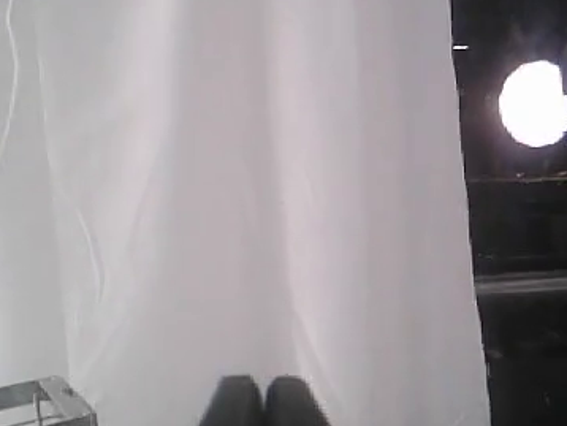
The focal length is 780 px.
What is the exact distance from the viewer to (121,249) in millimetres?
706

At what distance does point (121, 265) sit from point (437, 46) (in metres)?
0.360

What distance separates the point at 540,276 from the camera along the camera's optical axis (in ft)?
4.141

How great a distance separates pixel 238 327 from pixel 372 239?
15.4 centimetres

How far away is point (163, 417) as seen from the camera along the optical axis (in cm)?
72.3

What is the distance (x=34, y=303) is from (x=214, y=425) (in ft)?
2.092

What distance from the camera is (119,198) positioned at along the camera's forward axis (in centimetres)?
70.3

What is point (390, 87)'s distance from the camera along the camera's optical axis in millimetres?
744

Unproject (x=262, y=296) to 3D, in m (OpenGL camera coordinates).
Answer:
(-0.020, -0.080, -0.743)

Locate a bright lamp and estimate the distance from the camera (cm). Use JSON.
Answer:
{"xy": [536, 102], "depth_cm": 223.6}

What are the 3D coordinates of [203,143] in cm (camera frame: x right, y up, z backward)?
(-7.4, 6.4, -71.6)

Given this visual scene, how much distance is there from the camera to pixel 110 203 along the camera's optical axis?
70.2 centimetres

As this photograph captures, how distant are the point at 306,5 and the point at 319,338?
12.37 inches

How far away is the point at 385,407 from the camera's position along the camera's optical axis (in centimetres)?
76.8

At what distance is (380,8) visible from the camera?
0.736 meters
